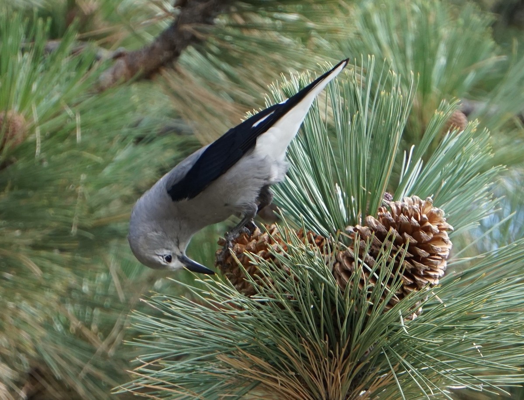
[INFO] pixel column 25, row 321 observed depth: 22.9in
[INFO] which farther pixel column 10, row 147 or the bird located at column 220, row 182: the bird located at column 220, row 182
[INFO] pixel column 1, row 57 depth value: 21.8in
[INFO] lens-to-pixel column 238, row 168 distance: 27.8in
